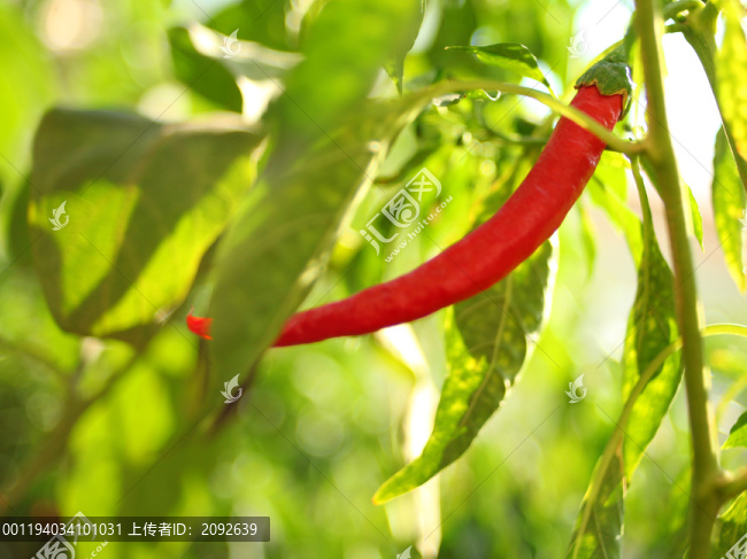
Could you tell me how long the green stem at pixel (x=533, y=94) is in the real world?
2.2 in
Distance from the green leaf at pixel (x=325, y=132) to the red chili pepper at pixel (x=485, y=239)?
2.4 in
